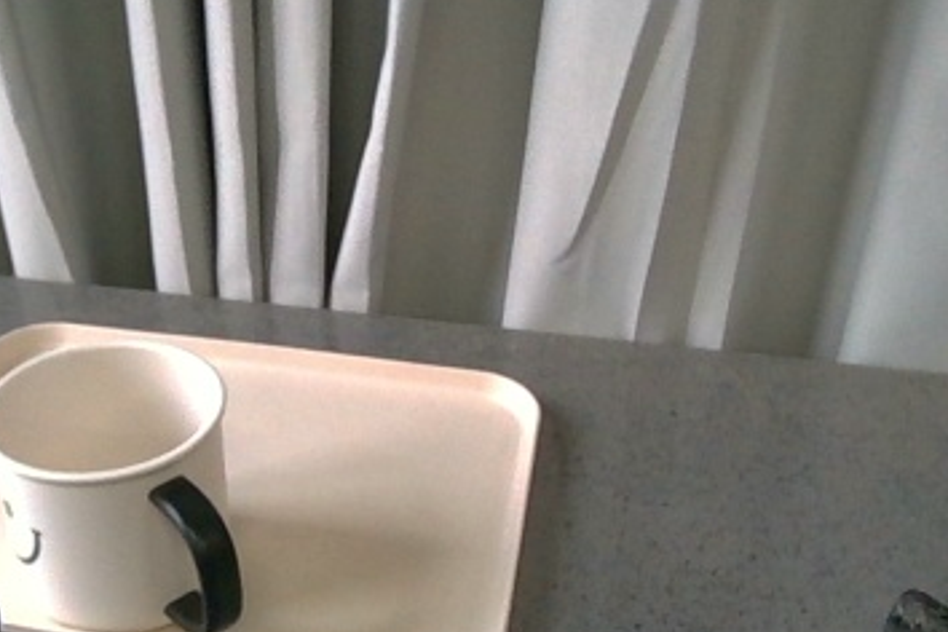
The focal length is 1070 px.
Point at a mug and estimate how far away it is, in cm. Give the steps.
Location: (103, 483)
Endpoints: (1, 502), (222, 484)
Size in pixels = sqrt((222 - 1)^2 + (502 - 484)^2) = 222 px
True size: about 8.3 cm
Distance = focal length * true size / size in pixels = 1070 * 8.3 / 222 = 40.0 cm
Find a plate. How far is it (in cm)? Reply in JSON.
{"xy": [378, 528], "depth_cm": 50.8}
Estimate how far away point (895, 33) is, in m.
0.51
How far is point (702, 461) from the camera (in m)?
0.56
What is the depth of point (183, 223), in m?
0.63
